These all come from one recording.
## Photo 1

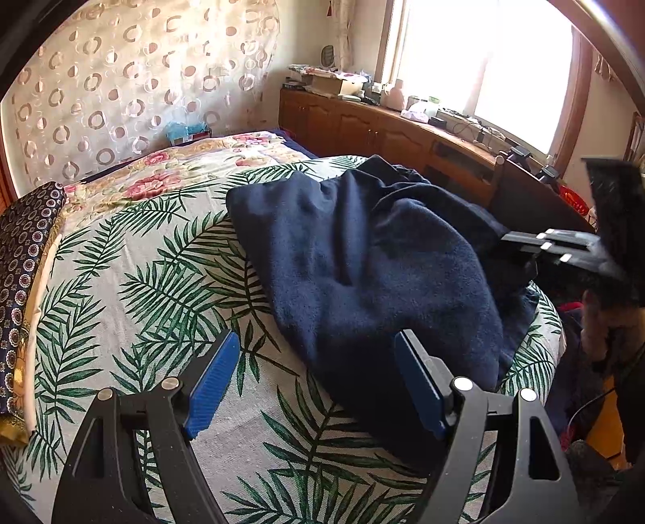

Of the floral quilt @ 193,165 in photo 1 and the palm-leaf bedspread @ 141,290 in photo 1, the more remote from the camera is the floral quilt.
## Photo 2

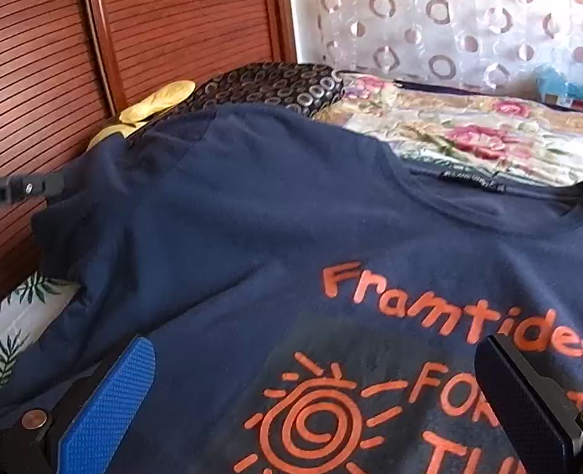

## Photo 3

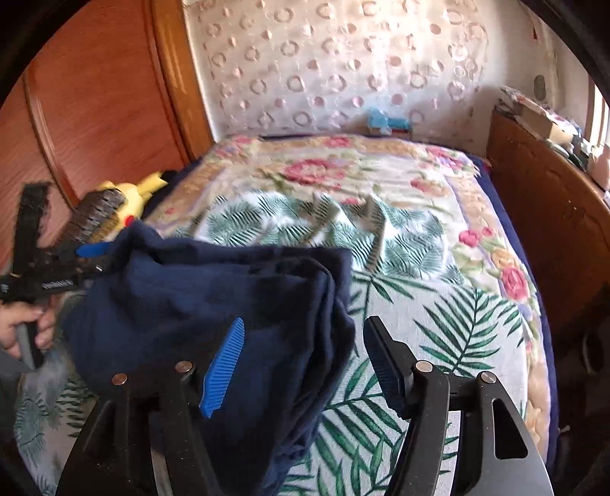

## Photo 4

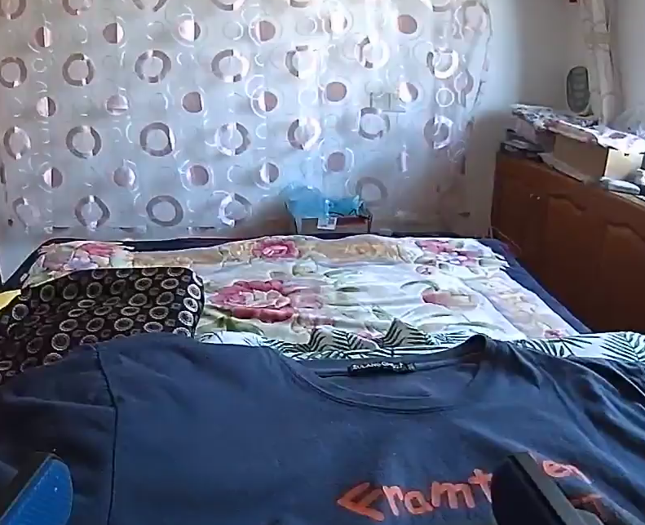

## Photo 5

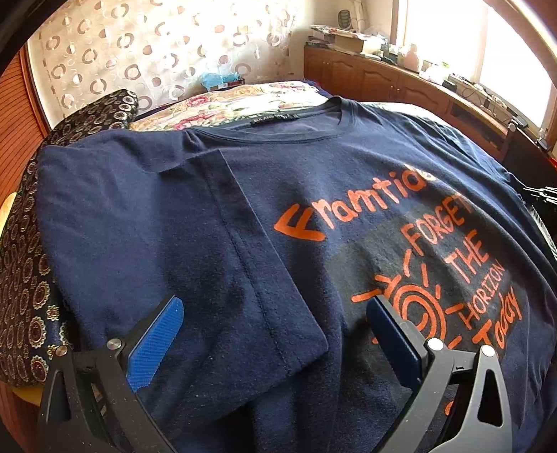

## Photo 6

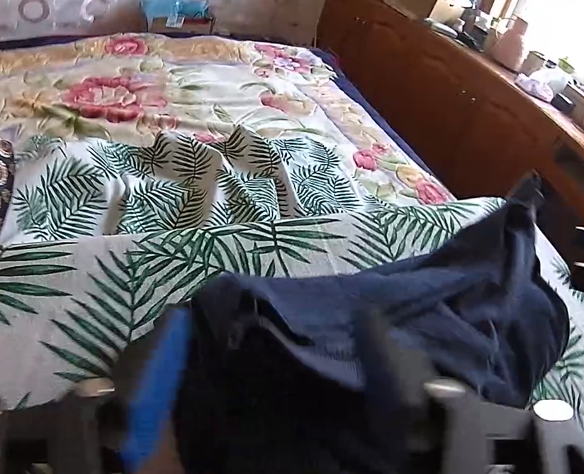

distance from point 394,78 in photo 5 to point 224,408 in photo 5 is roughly 64.4 inches
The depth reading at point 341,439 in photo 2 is 7.6 inches.
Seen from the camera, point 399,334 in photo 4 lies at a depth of 38.2 inches.
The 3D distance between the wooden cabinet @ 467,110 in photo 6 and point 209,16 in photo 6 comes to 48.1 inches.
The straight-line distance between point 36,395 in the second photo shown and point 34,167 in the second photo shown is 27.9 inches.
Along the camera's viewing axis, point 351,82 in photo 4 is 81.2 inches out.
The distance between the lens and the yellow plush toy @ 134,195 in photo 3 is 25.6 inches.
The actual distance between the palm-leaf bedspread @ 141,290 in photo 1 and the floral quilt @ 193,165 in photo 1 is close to 39.8 inches.
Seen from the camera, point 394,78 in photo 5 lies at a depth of 41.1 inches.
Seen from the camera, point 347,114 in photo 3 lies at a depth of 61.3 inches.
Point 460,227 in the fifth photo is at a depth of 5.7 inches.
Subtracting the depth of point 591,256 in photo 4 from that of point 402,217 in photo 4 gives 24.0 inches.
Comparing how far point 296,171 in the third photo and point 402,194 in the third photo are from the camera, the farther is point 296,171 in the third photo.
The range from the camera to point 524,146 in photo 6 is 45.5 inches.
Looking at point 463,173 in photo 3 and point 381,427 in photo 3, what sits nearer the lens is point 381,427 in photo 3.
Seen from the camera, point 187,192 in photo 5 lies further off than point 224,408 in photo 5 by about 3.8 inches.
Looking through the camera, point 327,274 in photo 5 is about 4.6 inches away.
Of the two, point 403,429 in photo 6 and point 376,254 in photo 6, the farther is point 376,254 in photo 6.
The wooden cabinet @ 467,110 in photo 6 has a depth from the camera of 52.4 inches.
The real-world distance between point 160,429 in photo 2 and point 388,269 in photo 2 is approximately 7.9 inches.
